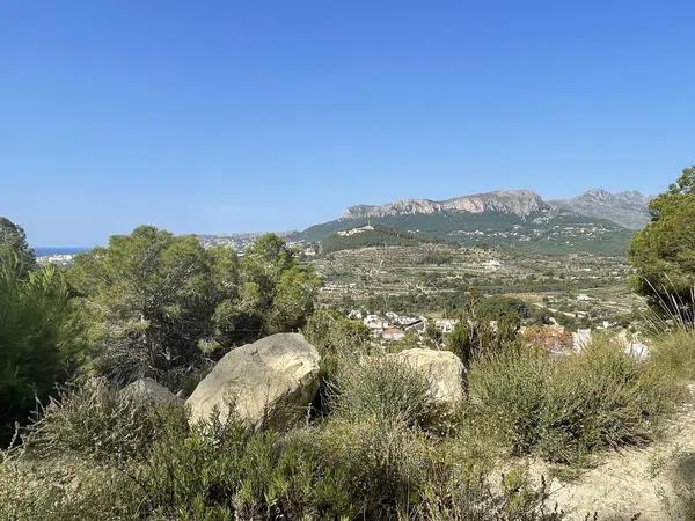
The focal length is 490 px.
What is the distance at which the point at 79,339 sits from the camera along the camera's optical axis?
25.0ft

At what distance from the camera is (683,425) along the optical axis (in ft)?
15.6

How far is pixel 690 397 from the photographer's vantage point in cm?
533

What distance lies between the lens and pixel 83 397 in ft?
13.0

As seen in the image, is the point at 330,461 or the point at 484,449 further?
the point at 484,449

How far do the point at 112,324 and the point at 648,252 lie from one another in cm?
1538

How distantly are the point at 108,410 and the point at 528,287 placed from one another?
70.6m

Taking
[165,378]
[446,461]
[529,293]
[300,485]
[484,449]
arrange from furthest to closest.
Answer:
1. [529,293]
2. [165,378]
3. [484,449]
4. [446,461]
5. [300,485]

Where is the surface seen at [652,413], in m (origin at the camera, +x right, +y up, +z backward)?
(2.95, -1.48, -4.75)

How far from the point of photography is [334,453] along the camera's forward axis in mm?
3066

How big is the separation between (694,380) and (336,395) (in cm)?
433

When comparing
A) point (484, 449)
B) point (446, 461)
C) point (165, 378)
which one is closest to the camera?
point (446, 461)

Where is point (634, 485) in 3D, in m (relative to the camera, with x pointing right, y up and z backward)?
(2.13, -1.67, -3.65)

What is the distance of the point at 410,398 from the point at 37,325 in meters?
4.51

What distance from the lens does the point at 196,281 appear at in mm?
15281

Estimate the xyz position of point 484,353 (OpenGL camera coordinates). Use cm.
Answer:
(185, -126, -662)

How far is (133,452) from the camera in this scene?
3.56m

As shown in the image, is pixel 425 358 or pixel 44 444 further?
pixel 425 358

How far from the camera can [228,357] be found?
5.30m

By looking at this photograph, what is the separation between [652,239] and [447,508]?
13.6 metres

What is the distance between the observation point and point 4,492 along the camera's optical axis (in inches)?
90.7

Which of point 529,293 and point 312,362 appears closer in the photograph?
point 312,362

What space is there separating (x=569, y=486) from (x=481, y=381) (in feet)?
4.12
